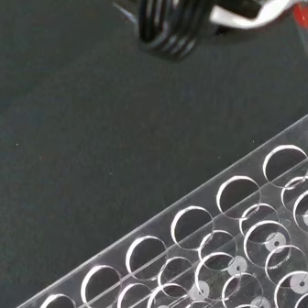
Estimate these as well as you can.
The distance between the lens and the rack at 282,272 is 0.28m.
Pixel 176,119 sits 0.36m from the camera.
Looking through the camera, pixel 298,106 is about 0.32m away.
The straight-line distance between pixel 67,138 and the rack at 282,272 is 0.18m.
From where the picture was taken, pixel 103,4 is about 0.43m away.
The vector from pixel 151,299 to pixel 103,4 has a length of 0.23m.
